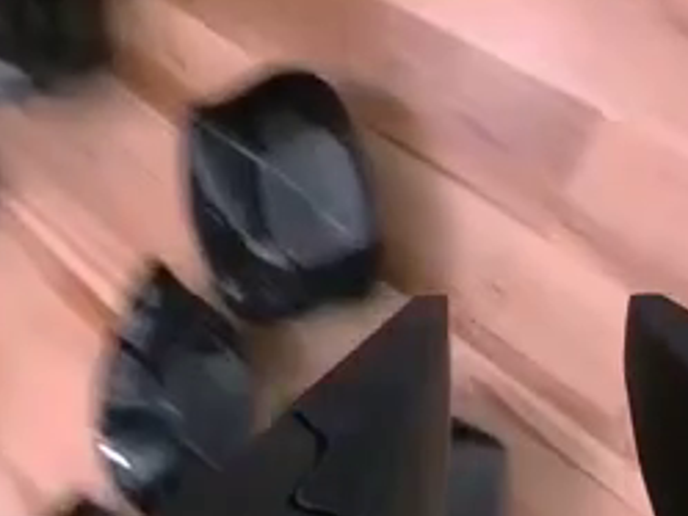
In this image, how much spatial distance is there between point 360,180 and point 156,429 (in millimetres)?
127

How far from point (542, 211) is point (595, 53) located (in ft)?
0.169

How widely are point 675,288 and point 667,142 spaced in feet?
0.140

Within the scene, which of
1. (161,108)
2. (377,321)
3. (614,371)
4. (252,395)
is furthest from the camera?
(161,108)

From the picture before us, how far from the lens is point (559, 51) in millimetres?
270

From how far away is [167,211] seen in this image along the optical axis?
0.389 meters

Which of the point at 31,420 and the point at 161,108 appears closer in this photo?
the point at 161,108

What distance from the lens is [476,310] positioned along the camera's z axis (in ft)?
0.961

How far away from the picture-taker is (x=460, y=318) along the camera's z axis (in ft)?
0.974

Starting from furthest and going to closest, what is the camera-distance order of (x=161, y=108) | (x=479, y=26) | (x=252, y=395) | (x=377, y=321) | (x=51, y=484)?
(x=51, y=484)
(x=161, y=108)
(x=252, y=395)
(x=377, y=321)
(x=479, y=26)

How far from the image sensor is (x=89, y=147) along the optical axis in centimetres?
42.3

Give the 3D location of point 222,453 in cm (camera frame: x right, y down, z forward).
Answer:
(-4.3, 7.1, 34.1)

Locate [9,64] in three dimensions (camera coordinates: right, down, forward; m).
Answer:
(-0.149, -0.088, 0.416)

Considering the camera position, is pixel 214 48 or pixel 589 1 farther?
pixel 214 48

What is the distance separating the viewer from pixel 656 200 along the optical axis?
25.2 centimetres

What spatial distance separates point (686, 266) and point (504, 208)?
0.205 feet

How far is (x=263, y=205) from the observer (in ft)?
1.032

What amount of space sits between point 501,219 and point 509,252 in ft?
0.036

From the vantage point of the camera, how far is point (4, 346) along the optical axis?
1.530 feet

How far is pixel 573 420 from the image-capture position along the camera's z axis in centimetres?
27.1

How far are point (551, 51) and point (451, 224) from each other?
0.067 m

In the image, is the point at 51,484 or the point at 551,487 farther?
the point at 51,484

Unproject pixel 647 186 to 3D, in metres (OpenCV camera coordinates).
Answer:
(0.090, -0.021, 0.254)
